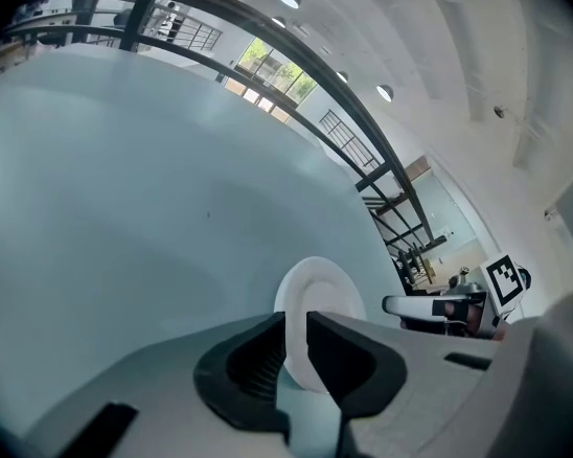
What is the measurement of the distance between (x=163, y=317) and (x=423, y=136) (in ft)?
19.43

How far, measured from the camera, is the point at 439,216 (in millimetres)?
4084

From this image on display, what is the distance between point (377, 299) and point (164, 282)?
37.5 cm

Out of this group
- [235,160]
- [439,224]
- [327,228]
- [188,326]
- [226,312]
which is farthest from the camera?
[439,224]

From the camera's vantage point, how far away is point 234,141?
0.25m

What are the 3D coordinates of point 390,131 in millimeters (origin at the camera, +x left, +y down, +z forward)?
(-3468, -3369, 4283)

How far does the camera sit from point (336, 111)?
6.08 meters

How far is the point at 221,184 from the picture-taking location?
0.19 metres

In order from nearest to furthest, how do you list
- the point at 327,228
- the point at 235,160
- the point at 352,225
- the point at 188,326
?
the point at 188,326
the point at 235,160
the point at 327,228
the point at 352,225

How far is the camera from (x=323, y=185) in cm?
41.1

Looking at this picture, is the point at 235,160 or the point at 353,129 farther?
the point at 353,129

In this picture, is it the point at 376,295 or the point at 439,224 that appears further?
the point at 439,224

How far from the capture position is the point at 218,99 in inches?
11.82

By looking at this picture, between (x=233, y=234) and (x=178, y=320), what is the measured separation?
0.314 feet

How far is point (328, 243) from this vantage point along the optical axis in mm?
278

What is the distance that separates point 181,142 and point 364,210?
59.6cm

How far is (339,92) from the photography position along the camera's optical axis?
0.51 meters

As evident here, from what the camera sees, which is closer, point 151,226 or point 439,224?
point 151,226

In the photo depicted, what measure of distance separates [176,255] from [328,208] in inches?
12.29

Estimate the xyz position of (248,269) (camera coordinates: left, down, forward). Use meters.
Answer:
(0.039, 0.040, 0.154)

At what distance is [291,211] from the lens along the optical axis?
0.25 m

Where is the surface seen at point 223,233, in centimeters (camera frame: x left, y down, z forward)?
(6.5, 0.5, 15.7)

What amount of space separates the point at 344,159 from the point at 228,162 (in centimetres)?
80.2
